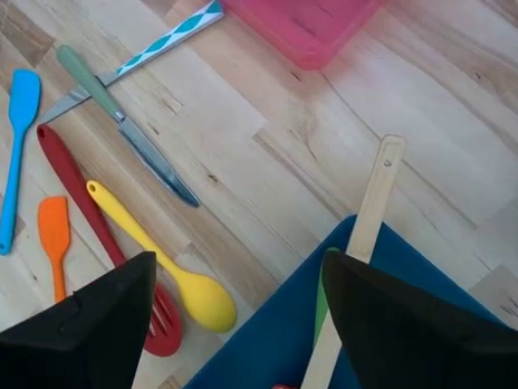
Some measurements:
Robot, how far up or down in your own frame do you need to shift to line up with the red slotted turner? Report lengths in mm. Down 190 mm
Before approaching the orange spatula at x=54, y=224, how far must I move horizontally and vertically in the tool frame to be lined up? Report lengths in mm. Left 176 mm, then down 103 mm
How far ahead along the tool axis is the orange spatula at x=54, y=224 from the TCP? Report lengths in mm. About 261 mm
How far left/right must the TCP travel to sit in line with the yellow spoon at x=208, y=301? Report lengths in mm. Left 9 mm
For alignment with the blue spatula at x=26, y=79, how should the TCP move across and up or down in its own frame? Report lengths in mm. Left 211 mm, then up 43 mm
